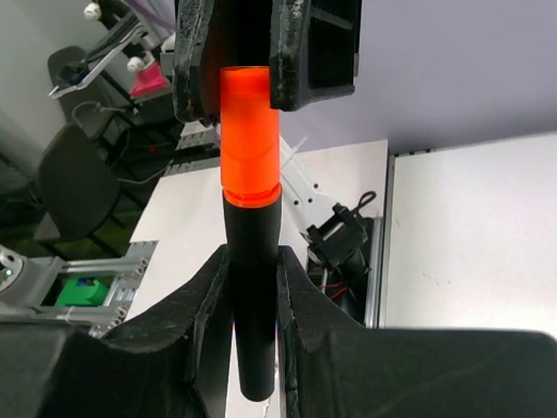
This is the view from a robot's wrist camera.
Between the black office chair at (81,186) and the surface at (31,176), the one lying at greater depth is the surface at (31,176).
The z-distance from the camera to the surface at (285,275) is 0.11 meters.
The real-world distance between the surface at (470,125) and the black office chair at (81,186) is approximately 1.56 meters.
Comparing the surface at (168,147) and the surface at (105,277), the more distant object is the surface at (168,147).
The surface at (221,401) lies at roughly 0.10 meters from the camera.
